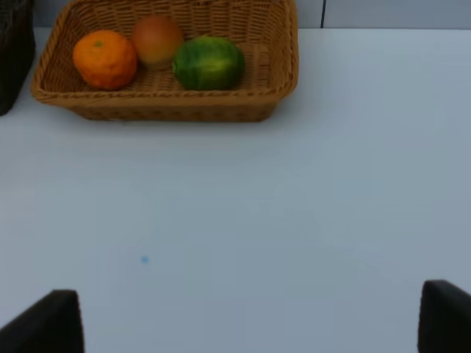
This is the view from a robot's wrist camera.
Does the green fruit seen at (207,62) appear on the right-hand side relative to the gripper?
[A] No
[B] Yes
[A] No
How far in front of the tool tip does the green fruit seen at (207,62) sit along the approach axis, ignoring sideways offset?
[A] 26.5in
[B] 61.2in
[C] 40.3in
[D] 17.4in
[D] 17.4in
